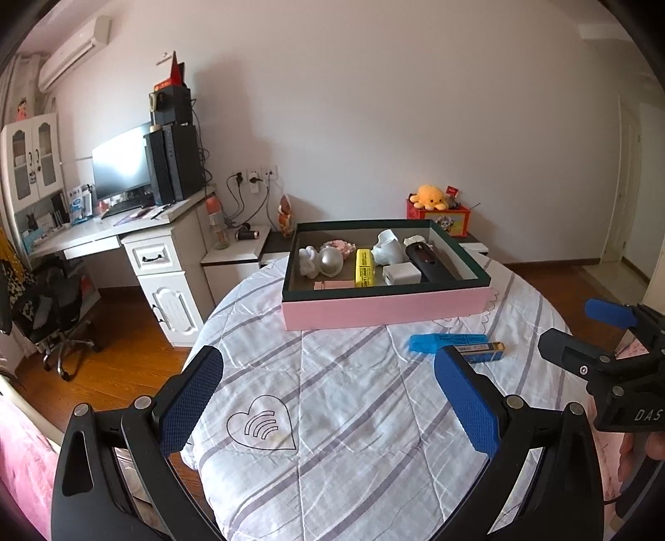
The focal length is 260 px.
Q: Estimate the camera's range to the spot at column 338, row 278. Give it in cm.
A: It's about 41.1 centimeters away.
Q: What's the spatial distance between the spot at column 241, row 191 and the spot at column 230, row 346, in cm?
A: That's roughly 122.1 centimeters.
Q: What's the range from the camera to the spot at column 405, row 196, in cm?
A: It's 139.3 centimeters away.
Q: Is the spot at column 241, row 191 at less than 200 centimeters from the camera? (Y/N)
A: Y
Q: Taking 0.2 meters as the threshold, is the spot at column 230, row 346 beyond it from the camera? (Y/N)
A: Y
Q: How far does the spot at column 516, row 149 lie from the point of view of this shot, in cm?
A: It's about 121.2 centimeters away.
